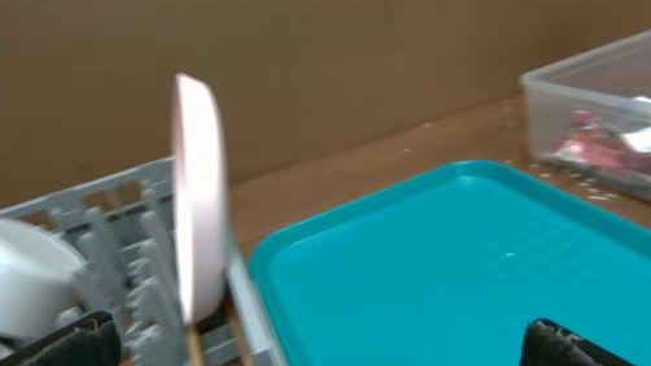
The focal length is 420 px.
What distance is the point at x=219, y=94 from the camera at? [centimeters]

56.2 centimetres

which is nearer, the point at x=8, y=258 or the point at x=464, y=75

the point at x=8, y=258

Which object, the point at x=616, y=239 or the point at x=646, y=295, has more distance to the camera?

the point at x=616, y=239

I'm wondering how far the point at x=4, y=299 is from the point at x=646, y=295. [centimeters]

45.7 centimetres

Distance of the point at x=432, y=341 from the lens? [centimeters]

30.5 centimetres

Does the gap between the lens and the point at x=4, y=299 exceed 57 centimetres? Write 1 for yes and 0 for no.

0

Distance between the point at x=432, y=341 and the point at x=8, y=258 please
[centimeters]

31.1 centimetres

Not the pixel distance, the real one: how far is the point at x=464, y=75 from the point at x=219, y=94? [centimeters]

38.4 centimetres

